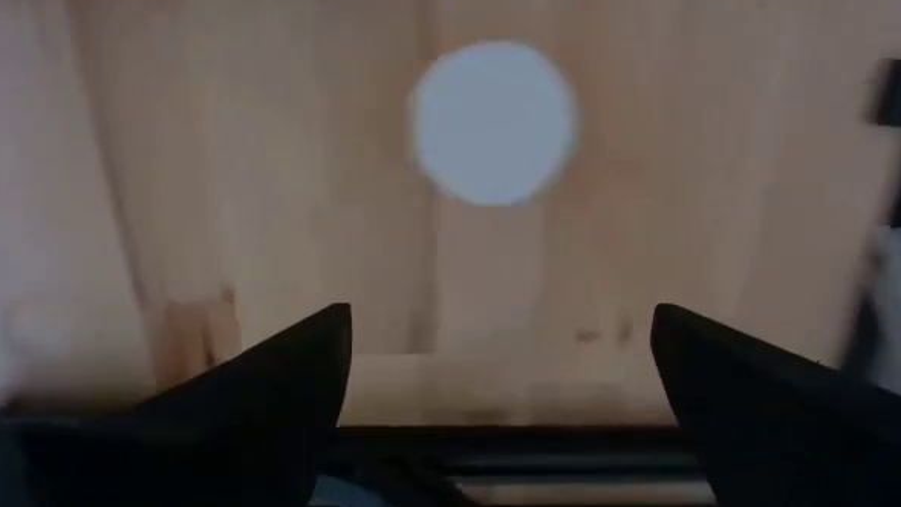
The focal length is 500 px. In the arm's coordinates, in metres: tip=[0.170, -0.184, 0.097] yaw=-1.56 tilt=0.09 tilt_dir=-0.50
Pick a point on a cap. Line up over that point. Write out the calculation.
Cap: pixel (493, 121)
Spot straight below the gripper: (478, 216)
Error right in the picture ≈ -0.001 m
Error up in the picture ≈ 0.043 m
Picture right, in the arm's axes = (cos(yaw), sin(yaw)) = (cos(-1.56), sin(-1.56)) = (0.011, -1.000)
Picture up, in the arm's axes = (-sin(yaw), cos(yaw)) = (1.000, 0.011)
Move = error right × picture right + error up × picture up = -0.001 × (0.011, -1.000) + 0.043 × (1.000, 0.011) = (0.043, 0.001) m
Target = tip + move = (0.170, -0.184) + (0.043, 0.001) = (0.213, -0.183) m
Distance to move = √(0.043² + 0.001²) = 0.043 m
Lined up to begin with (within 0.02 m)? 0.043 ≥ 0.02, so no
